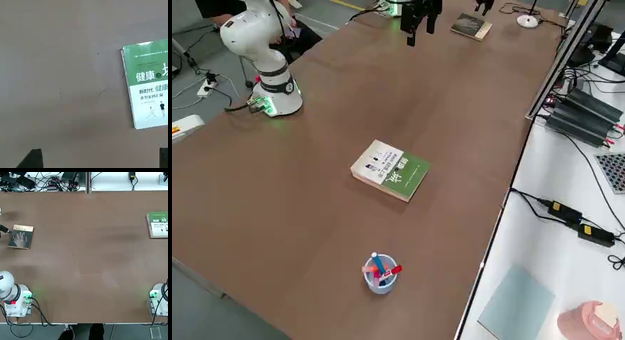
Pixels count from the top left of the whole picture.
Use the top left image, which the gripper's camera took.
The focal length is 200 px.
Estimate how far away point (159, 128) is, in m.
0.609
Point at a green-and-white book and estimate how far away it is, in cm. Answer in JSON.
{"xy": [159, 83], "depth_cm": 56.0}
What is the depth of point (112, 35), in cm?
59.6
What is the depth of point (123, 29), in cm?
59.5
